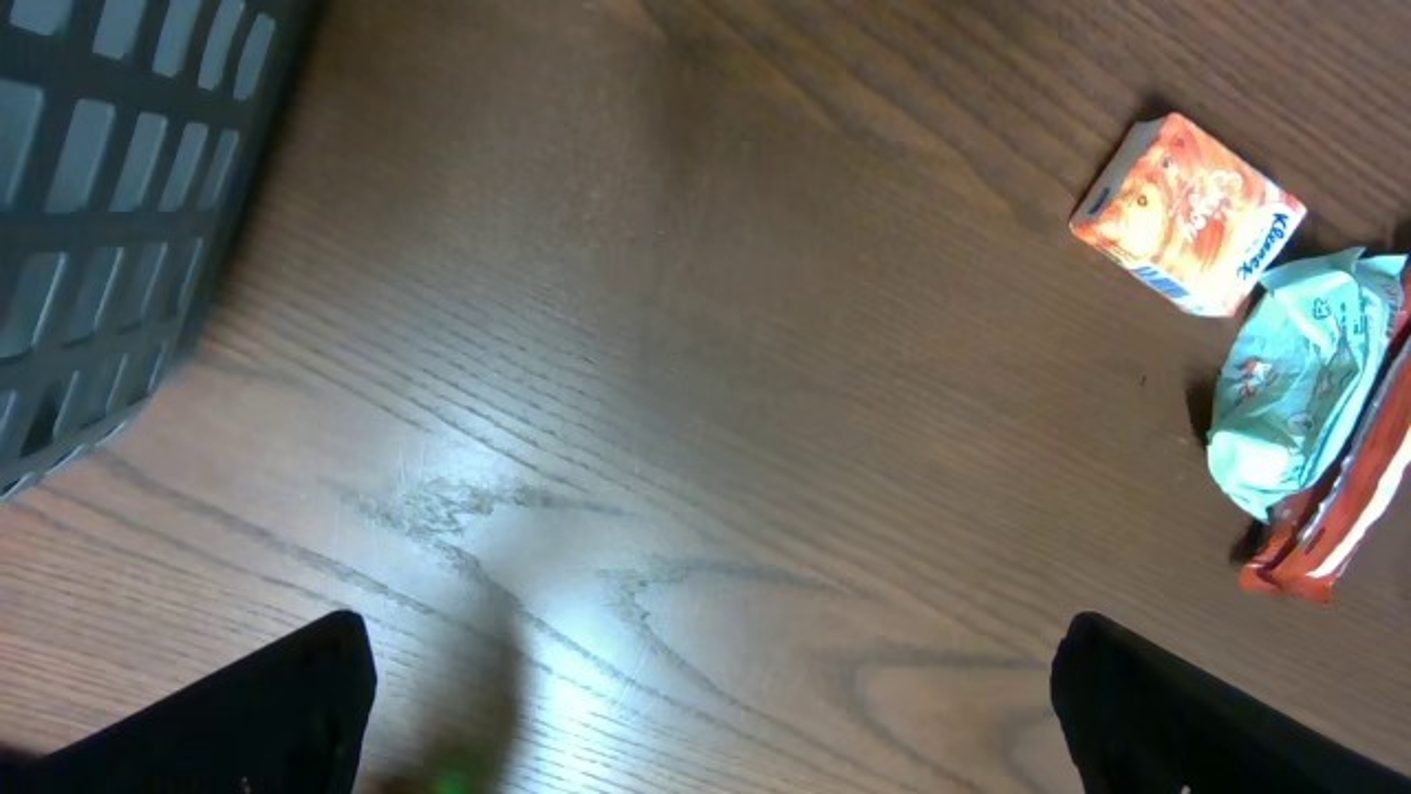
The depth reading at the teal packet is 304 mm.
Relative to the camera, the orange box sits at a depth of 283 mm.
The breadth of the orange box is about 74 mm.
